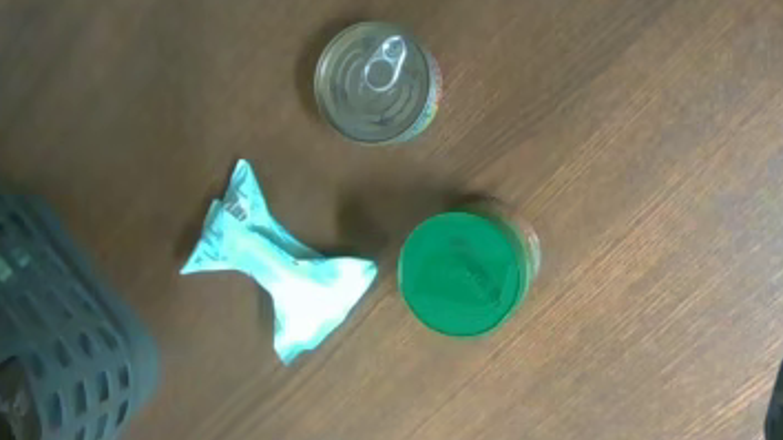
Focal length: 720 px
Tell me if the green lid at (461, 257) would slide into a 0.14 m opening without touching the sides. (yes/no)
Yes
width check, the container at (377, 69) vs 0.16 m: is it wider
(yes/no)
No
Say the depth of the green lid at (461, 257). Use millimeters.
Looking through the camera, the green lid at (461, 257) is about 372 mm away.
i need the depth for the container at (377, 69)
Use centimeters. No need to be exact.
The container at (377, 69) has a depth from the camera of 44 cm.
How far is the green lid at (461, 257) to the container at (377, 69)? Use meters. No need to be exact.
The real-world distance between the green lid at (461, 257) and the container at (377, 69) is approximately 0.13 m.
